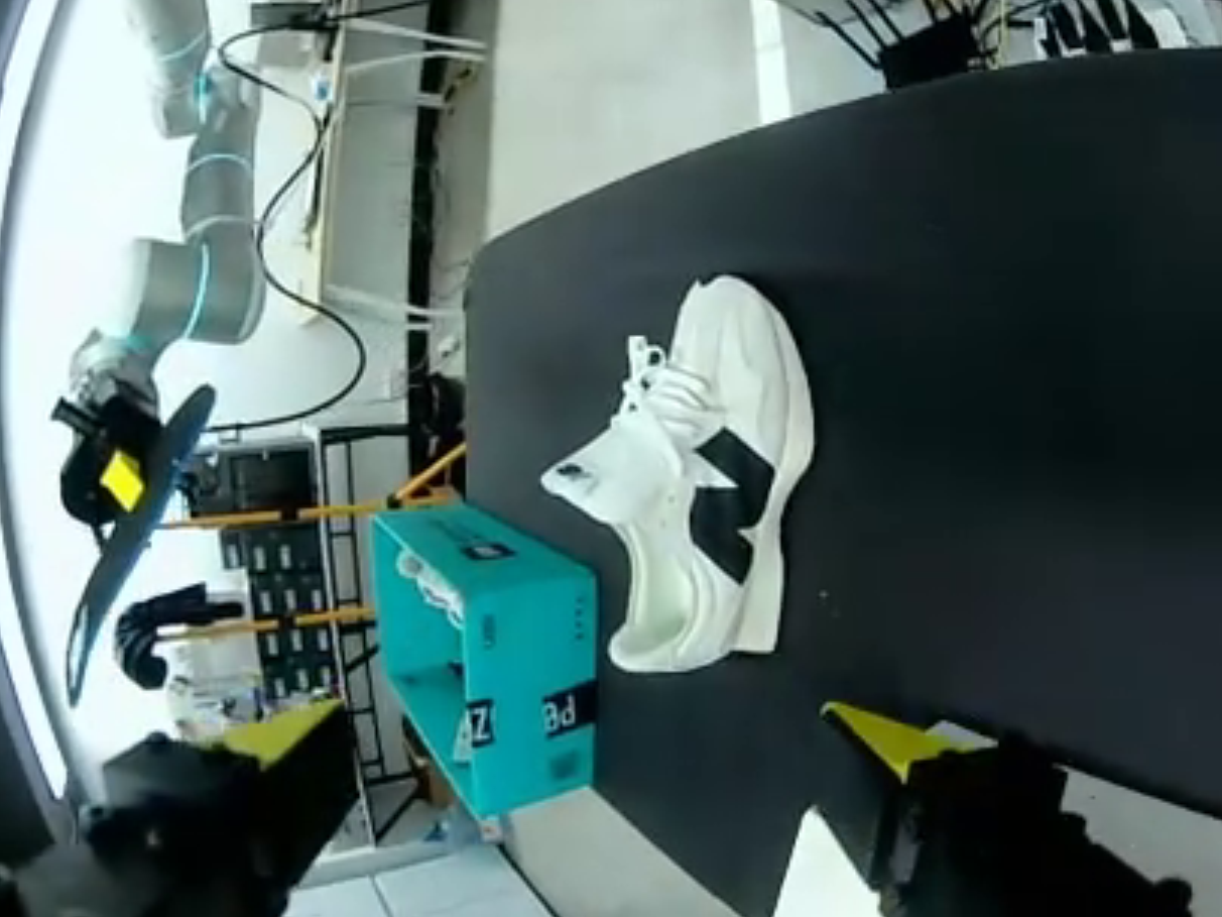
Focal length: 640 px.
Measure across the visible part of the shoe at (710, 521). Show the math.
Actual span ≈ 25.4 cm
Endpoints: (639, 337), (761, 653)
Apparent span = √((761 - 639)² + (653 - 337)²) = 339 px
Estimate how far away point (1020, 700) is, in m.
0.29
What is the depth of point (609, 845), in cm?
223.9
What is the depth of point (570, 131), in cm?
207.1
